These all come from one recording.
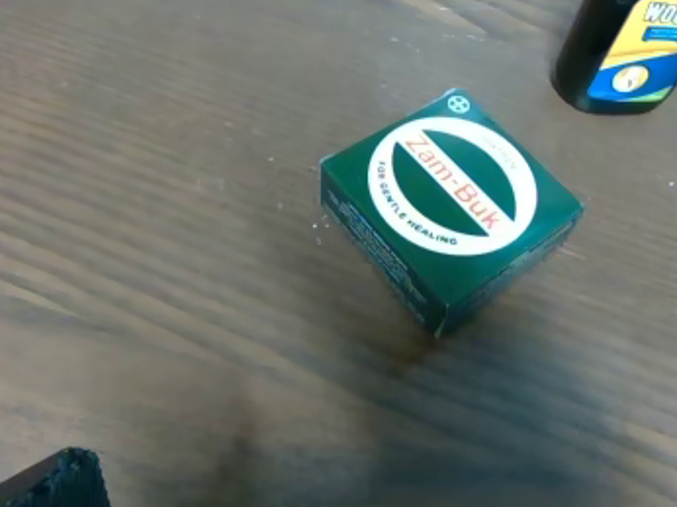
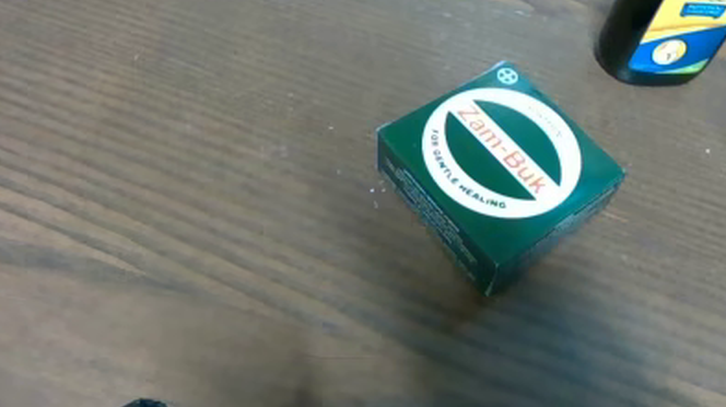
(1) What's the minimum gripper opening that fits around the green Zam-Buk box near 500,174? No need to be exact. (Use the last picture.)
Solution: 6cm
